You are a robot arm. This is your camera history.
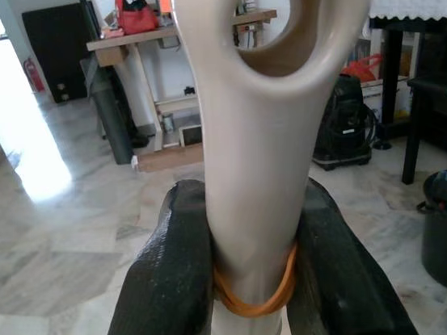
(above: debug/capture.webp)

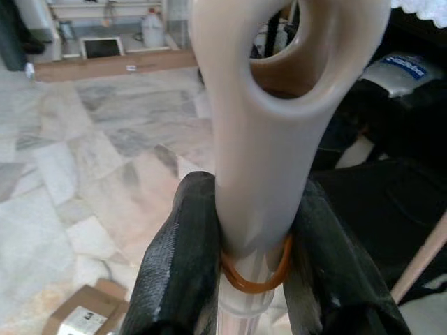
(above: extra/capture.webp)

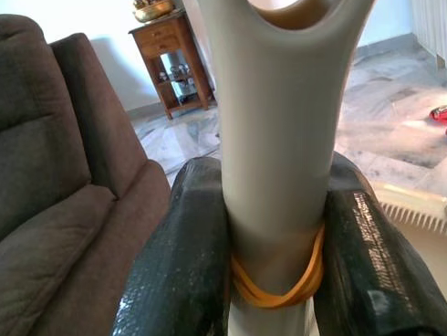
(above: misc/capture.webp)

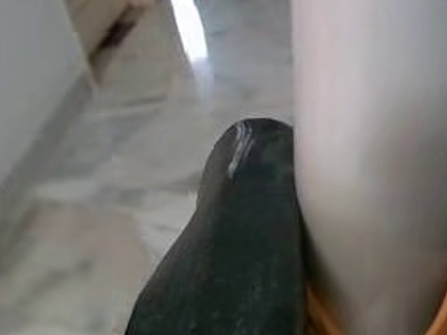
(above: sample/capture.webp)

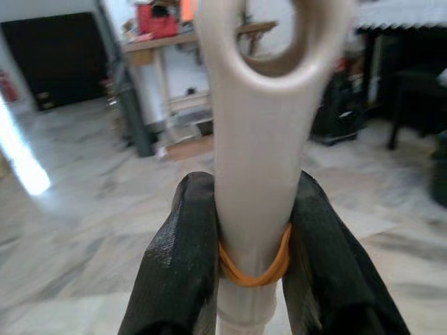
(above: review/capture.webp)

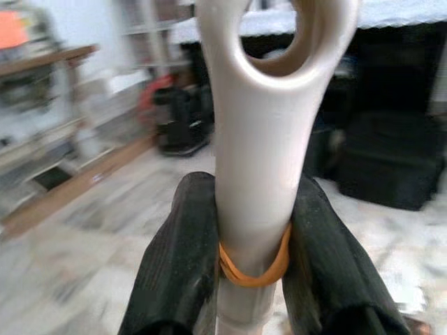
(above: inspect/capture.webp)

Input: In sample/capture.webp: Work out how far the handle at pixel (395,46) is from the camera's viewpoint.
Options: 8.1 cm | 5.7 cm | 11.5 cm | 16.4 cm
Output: 5.7 cm
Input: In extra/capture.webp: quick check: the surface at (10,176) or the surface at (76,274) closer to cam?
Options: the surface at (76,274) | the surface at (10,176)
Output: the surface at (76,274)
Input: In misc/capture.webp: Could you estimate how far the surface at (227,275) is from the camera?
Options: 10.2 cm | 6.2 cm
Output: 6.2 cm
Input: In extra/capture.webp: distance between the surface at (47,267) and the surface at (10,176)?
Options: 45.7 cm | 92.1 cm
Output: 45.7 cm
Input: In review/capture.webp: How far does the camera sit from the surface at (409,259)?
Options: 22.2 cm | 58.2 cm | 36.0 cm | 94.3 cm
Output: 94.3 cm
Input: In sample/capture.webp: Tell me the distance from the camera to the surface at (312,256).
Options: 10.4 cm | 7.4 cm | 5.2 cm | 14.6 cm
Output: 7.4 cm
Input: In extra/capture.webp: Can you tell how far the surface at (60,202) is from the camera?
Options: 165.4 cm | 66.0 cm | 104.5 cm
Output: 104.5 cm
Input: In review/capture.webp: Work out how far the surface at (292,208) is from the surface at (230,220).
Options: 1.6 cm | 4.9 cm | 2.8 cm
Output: 1.6 cm
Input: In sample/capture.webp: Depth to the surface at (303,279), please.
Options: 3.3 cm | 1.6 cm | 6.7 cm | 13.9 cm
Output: 6.7 cm
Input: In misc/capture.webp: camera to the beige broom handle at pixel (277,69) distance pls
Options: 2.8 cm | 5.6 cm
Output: 5.6 cm
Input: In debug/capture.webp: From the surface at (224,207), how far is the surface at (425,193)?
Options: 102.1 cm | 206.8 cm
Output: 102.1 cm
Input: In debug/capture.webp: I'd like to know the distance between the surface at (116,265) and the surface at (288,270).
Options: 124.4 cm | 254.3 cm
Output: 124.4 cm
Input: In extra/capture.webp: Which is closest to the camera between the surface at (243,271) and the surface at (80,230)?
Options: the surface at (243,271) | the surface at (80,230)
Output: the surface at (243,271)
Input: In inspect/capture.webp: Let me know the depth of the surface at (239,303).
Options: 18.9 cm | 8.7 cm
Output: 8.7 cm
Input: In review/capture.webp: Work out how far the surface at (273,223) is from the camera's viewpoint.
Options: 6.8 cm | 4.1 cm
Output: 6.8 cm
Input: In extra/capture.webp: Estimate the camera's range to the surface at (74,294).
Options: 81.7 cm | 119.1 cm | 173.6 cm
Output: 81.7 cm
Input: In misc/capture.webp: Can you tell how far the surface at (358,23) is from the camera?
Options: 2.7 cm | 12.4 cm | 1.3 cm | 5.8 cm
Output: 5.8 cm
